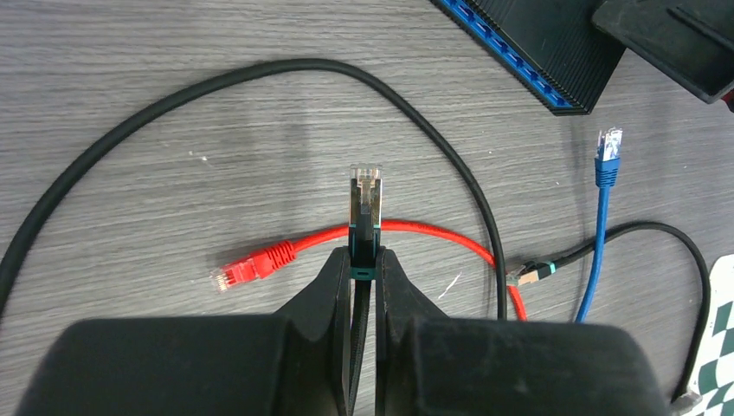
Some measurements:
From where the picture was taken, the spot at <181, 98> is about 17.2 centimeters away.
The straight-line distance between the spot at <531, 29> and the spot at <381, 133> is 10.2 centimeters.
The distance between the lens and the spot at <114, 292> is 18.2 centimeters.
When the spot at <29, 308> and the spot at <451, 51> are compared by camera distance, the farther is the spot at <451, 51>.
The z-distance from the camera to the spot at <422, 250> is 24.6 centimeters.
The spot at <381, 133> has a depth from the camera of 21.6 centimeters.
